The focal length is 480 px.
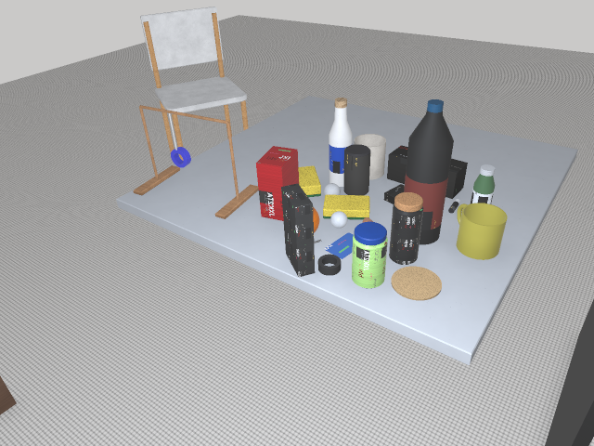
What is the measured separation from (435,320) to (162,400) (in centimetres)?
105.7

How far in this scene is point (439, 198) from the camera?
1006 millimetres

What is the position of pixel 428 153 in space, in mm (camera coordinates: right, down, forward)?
(258, -136, 944)

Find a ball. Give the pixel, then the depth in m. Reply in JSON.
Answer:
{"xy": [339, 219], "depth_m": 1.107}

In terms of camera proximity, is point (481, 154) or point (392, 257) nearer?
point (392, 257)

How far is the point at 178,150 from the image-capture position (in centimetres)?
125.5

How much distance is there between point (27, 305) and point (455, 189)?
1742 millimetres

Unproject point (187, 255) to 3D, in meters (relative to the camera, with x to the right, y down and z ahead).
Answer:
(-0.506, 0.147, 2.210)

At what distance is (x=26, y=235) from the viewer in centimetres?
239.9

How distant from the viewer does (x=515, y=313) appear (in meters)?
1.820

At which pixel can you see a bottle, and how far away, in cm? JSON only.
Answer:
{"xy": [430, 167], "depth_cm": 96.0}

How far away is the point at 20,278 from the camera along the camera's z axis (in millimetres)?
2121

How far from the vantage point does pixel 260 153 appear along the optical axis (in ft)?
4.865

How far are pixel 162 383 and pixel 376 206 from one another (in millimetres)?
970

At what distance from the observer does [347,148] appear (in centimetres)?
120.9

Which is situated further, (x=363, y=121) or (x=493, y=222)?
(x=363, y=121)

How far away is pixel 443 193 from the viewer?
1006mm

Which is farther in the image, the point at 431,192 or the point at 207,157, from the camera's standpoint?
the point at 207,157

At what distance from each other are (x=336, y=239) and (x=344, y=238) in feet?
0.063
